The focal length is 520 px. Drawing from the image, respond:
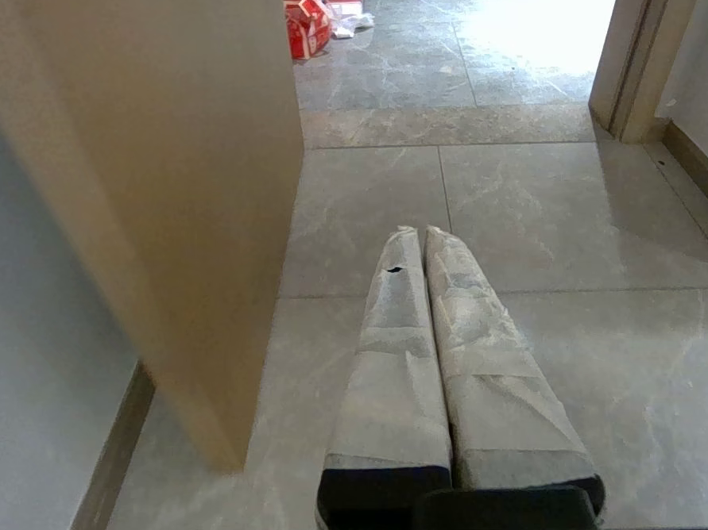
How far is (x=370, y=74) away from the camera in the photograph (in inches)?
77.74

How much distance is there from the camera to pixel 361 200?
1.395 metres

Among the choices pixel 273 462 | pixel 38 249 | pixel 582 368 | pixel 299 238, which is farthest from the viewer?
pixel 299 238

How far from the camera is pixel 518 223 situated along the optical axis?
4.216ft

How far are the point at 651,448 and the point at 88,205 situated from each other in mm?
898

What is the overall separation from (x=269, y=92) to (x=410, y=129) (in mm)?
639

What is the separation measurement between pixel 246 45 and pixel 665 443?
1001mm

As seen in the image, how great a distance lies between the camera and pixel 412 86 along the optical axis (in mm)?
1887

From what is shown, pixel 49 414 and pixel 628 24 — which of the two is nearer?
pixel 49 414

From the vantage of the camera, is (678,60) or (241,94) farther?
(678,60)

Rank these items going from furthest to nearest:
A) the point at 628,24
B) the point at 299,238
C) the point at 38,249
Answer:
the point at 628,24
the point at 299,238
the point at 38,249

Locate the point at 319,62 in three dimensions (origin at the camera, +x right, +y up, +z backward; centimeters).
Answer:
(-13.6, 80.9, -208.7)

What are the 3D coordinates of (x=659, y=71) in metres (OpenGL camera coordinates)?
(0.833, 0.529, -1.386)

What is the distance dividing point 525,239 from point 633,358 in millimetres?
383

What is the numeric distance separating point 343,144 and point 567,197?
0.678 meters

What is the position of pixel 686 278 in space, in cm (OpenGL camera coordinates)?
(73.9, -2.9, -111.9)

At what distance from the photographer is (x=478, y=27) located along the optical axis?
7.545ft

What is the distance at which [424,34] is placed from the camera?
2.250 m

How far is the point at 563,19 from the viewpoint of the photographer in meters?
2.316

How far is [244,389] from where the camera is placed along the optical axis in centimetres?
87.1

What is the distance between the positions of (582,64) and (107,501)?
203.7 cm

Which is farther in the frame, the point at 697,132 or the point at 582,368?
the point at 697,132

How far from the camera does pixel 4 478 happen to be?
0.621m
